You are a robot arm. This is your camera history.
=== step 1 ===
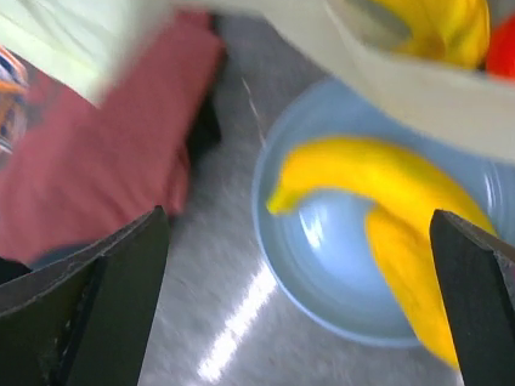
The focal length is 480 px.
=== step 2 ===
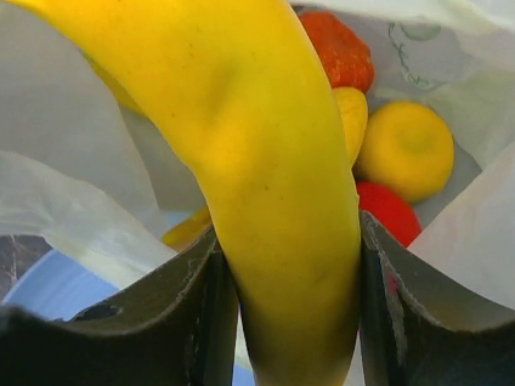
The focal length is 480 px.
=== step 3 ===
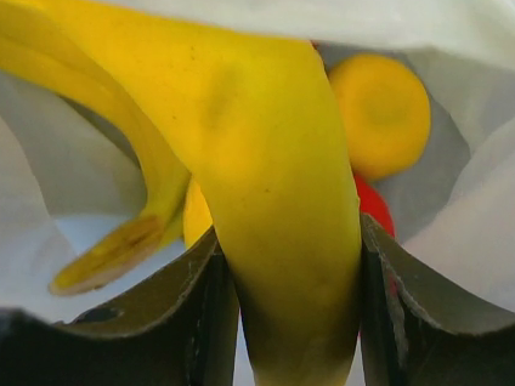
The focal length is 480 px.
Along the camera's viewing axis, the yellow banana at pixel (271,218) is 9 centimetres out.
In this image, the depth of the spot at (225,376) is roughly 11 centimetres.
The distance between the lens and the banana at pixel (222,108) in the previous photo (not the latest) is 9 centimetres.
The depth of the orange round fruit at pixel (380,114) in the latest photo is 25 centimetres.
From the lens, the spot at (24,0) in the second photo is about 8 centimetres away.
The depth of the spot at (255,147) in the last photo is 8 centimetres.
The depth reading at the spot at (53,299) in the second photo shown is 31 centimetres.
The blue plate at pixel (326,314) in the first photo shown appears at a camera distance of 34 centimetres.
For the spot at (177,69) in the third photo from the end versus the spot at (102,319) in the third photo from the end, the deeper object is the spot at (177,69) in the third photo from the end.
